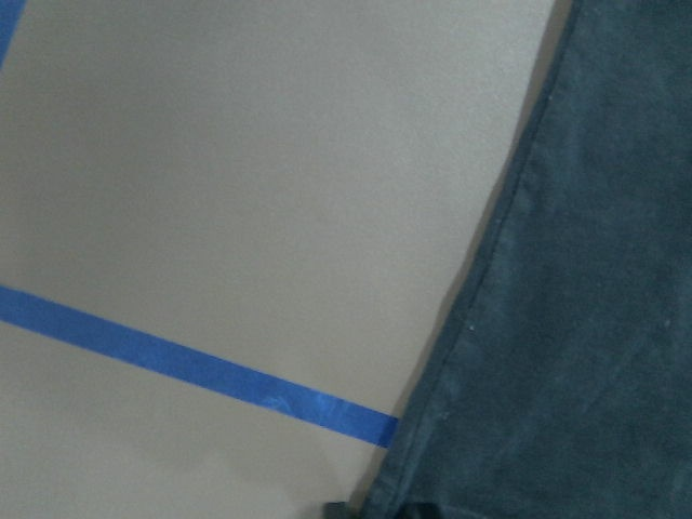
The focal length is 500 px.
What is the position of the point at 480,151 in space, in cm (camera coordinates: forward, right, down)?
(18.3, 4.9, -4.0)

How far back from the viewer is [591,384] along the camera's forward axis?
195 millimetres

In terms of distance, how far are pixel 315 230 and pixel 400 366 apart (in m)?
0.06

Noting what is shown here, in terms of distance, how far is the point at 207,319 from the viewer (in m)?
0.17

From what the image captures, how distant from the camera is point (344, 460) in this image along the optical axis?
180 millimetres

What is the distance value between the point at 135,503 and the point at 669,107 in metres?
0.25

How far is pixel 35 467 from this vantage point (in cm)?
16.9

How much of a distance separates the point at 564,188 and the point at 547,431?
93 millimetres

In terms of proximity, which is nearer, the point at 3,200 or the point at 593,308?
the point at 3,200

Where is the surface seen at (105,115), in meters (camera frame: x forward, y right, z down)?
(0.167, -0.080, -0.049)

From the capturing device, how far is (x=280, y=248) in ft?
0.57

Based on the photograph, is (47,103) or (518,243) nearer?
(47,103)

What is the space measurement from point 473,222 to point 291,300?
0.07 meters

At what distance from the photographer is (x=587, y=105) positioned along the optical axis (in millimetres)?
191

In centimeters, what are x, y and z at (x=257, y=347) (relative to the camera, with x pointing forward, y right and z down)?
(17.5, -3.1, 3.0)

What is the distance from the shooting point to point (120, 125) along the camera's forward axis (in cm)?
16.7

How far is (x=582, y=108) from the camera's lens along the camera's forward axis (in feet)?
0.62

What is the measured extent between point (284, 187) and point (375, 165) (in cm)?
3.3

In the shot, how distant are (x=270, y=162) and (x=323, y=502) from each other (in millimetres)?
122

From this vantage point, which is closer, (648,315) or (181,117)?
(181,117)

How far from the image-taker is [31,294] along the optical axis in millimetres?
166
